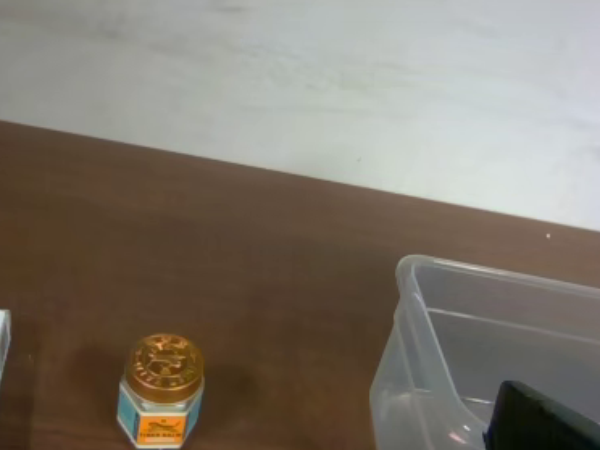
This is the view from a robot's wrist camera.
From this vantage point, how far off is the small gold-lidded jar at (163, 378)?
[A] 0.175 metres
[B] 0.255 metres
[B] 0.255 metres

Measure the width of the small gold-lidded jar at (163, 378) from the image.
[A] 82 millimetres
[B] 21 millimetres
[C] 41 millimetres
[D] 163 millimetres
[C] 41 millimetres

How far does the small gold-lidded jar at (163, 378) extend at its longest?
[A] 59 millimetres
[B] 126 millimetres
[A] 59 millimetres

